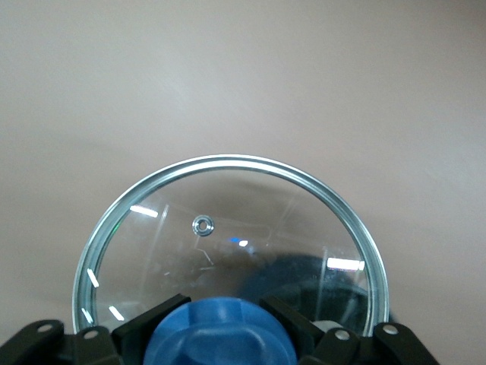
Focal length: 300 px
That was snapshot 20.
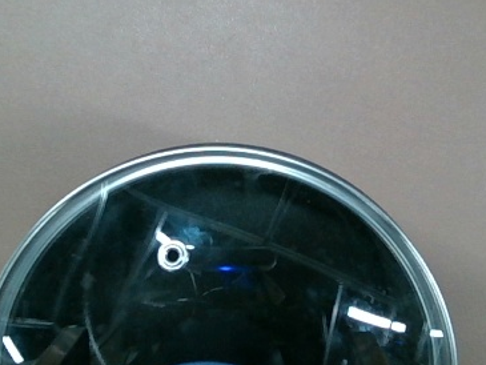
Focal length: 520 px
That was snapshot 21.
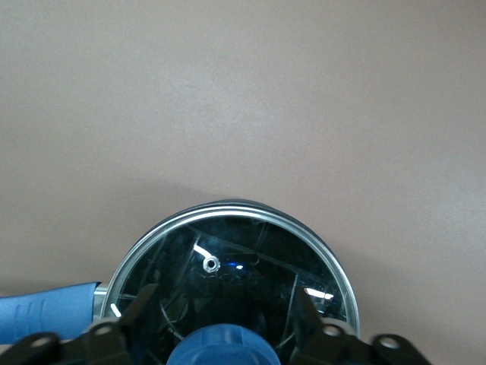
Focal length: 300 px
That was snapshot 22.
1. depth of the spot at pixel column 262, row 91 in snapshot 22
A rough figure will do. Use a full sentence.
Relative to the camera, the spot at pixel column 262, row 91 in snapshot 22 sits at a depth of 272mm.
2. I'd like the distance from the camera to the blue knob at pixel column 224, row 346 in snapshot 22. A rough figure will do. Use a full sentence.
The distance between the lens and the blue knob at pixel column 224, row 346 in snapshot 22 is 142mm.
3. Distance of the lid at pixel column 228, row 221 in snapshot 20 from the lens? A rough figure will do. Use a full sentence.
The distance from the camera to the lid at pixel column 228, row 221 in snapshot 20 is 278mm.
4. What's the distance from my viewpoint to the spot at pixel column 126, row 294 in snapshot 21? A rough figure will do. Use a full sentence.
Relative to the camera, the spot at pixel column 126, row 294 in snapshot 21 sits at a depth of 182mm.
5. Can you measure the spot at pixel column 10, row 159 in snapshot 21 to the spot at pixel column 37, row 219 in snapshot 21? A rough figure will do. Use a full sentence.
The actual distance between the spot at pixel column 10, row 159 in snapshot 21 and the spot at pixel column 37, row 219 in snapshot 21 is close to 34mm.
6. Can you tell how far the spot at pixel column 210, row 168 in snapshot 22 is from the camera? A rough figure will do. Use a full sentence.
From where the picture was taken, the spot at pixel column 210, row 168 in snapshot 22 is about 275mm away.
